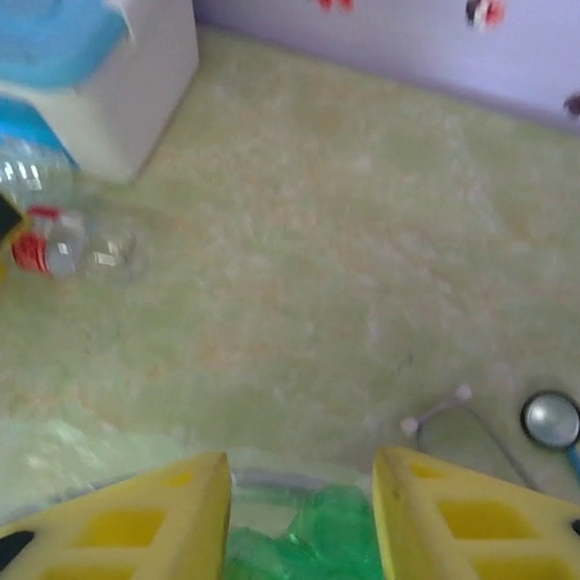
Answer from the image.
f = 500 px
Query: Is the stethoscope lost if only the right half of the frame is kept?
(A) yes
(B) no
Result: B
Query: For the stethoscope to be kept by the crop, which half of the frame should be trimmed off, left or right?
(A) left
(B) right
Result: A
